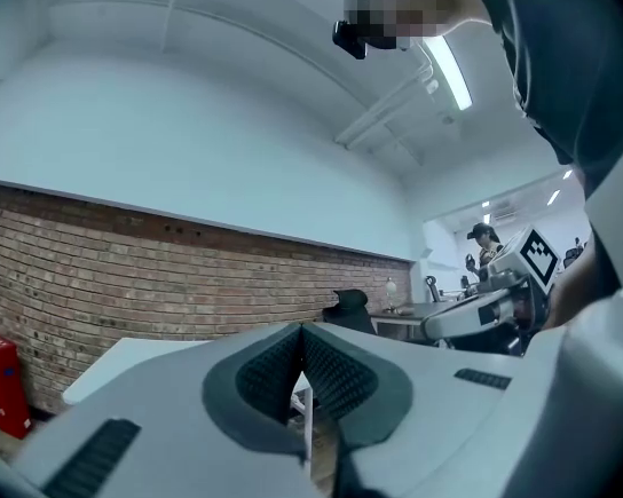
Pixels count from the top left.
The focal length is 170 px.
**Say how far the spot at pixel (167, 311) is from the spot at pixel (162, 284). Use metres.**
0.160 m.

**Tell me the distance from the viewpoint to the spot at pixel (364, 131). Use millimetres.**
1751 mm.

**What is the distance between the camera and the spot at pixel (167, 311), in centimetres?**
76.7 cm.

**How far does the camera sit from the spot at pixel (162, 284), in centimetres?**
77.6 cm.

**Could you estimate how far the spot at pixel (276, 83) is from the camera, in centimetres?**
136.3 cm.

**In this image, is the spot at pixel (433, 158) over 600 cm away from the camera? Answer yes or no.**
No.

